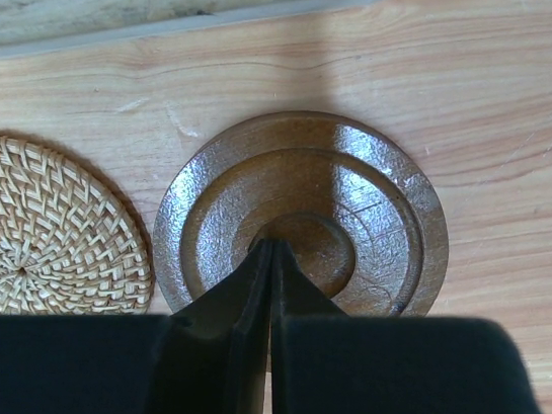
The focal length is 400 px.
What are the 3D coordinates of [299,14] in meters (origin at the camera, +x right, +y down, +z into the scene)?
(0.007, -0.061, 0.123)

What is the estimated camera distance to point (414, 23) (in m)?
0.12

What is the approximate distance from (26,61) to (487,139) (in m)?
0.16

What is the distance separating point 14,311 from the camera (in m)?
0.17

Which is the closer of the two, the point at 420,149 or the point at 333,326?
the point at 333,326

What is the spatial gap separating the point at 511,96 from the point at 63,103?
0.15m

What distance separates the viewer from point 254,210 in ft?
0.47

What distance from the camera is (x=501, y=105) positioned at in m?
0.13

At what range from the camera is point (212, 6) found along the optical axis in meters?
0.08

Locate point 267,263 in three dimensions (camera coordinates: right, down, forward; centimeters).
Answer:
(-0.2, 1.7, 11.9)

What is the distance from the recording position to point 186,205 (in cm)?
14.6

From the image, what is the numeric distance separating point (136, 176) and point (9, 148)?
4.4 cm

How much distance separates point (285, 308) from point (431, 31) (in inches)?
3.91

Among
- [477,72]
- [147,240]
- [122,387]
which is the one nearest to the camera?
[122,387]

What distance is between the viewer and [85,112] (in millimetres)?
139

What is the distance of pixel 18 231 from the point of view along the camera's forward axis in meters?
0.15

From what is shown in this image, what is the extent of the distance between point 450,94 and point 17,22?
0.12m

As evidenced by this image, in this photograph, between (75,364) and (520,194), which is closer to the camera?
(75,364)

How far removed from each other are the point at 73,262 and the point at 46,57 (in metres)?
0.08

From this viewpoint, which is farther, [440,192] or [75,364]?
[440,192]

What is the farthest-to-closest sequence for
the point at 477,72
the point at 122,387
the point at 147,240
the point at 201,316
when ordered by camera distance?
the point at 147,240
the point at 477,72
the point at 201,316
the point at 122,387

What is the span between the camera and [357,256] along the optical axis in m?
0.15

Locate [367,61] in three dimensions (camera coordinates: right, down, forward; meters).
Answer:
(0.030, -0.048, 0.127)
